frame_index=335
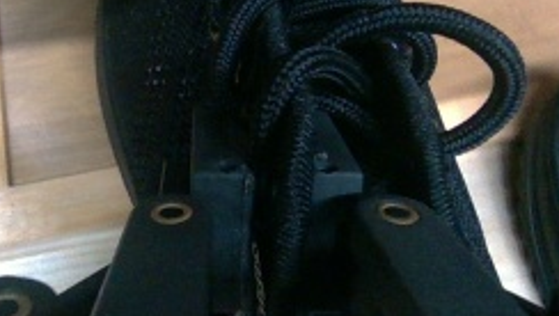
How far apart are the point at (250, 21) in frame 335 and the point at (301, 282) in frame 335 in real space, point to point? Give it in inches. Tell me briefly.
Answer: Close to 2.0 in.
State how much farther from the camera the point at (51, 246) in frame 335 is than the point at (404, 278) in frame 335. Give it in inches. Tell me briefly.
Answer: That's about 4.2 in.
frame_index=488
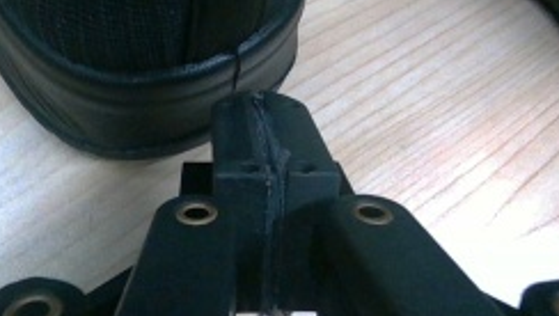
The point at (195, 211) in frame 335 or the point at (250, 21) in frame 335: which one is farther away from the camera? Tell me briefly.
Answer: The point at (250, 21) in frame 335 is further away.
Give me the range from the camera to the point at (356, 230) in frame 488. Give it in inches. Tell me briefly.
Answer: 2.9 in or so.
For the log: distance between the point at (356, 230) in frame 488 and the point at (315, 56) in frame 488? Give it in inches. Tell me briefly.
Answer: ~3.7 in
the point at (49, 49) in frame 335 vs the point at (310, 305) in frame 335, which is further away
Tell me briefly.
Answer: The point at (49, 49) in frame 335 is the more distant one.
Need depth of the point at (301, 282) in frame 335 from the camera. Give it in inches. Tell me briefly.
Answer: Close to 3.4 in.
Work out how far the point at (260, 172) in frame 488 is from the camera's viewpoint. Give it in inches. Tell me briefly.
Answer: Looks like 3.1 in.
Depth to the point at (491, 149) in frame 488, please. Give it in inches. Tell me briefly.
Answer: About 6.3 in.
